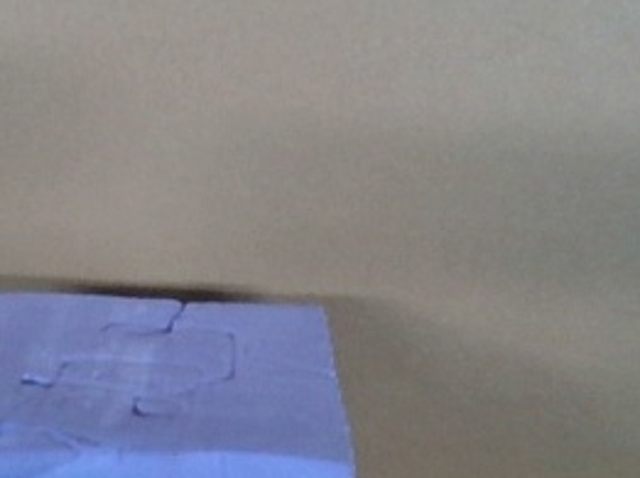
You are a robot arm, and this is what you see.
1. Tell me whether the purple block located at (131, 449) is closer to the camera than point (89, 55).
yep
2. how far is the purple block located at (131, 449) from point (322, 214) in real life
3 inches
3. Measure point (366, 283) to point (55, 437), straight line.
4 inches
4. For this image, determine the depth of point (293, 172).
8 inches
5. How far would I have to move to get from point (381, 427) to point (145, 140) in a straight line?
3 inches
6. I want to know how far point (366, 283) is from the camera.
8 inches
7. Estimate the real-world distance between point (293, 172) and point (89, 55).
2 inches
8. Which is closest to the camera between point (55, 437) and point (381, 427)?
point (55, 437)
